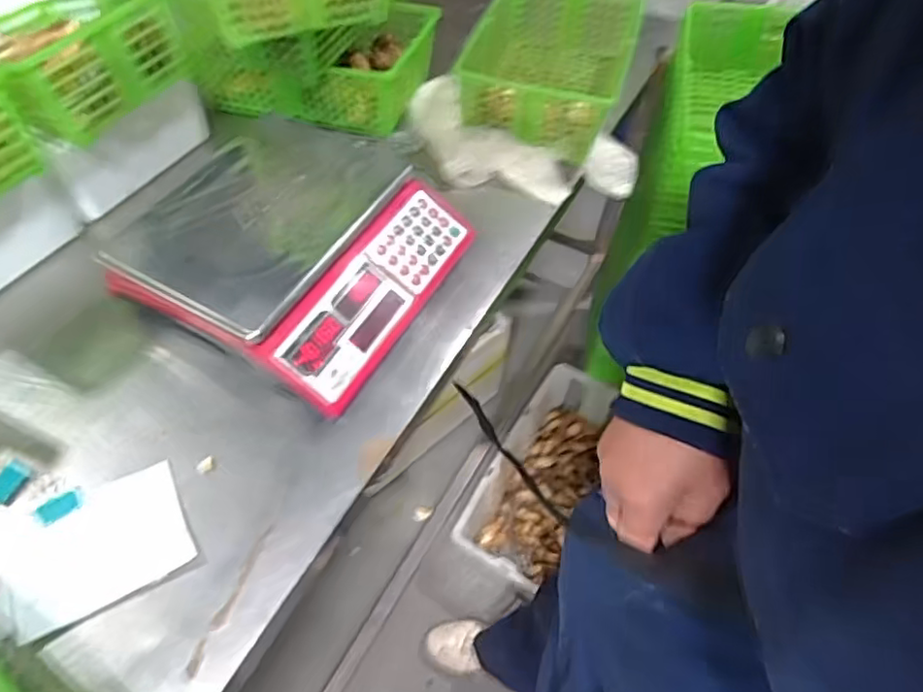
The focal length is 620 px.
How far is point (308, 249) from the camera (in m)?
0.661
